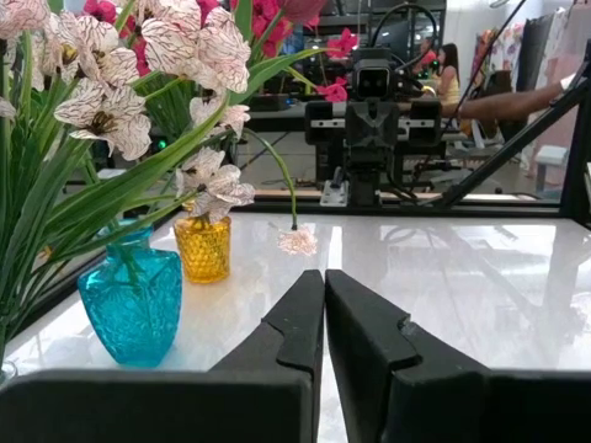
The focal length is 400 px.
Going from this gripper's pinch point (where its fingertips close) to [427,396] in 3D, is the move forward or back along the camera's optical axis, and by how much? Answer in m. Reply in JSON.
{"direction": "back", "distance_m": 0.061}

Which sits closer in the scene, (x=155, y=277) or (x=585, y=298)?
(x=155, y=277)

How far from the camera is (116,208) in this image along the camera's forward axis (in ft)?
0.643

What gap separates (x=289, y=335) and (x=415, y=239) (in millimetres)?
567

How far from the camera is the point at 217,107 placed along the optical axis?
0.191 meters

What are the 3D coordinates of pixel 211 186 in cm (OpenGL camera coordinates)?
(-4.4, 1.8, -20.9)

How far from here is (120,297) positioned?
1.104 ft

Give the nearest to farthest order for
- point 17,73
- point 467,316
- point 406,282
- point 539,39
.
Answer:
point 17,73, point 467,316, point 406,282, point 539,39

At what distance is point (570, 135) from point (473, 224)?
0.290 metres

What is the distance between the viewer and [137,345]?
35.8 centimetres

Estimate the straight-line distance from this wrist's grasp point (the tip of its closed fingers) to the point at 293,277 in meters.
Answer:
0.399

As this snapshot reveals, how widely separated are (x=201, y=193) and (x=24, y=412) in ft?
0.589

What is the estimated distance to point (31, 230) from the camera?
7.16 inches

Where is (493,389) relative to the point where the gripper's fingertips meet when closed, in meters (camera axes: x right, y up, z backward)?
(0.010, 0.005, 0.074)

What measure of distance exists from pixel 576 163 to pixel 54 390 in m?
0.833

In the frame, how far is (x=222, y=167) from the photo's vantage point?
21.3cm

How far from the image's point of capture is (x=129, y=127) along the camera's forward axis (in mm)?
144

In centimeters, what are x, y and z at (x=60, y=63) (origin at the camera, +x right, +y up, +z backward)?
(-9.2, 6.2, -15.4)

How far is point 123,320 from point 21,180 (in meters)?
0.207

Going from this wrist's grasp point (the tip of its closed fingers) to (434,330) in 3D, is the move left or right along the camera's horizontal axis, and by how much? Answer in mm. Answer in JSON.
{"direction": "right", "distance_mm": 130}

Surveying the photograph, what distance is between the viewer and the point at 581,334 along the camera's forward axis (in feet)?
1.272

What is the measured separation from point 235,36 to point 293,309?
0.105 metres

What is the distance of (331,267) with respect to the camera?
528 mm

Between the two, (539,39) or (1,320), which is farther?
(539,39)

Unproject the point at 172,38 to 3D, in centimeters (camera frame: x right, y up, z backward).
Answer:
(-3.9, 5.8, -12.6)

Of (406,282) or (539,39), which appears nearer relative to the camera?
(406,282)

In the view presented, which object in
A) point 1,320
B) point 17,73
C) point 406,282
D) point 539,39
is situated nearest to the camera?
point 17,73
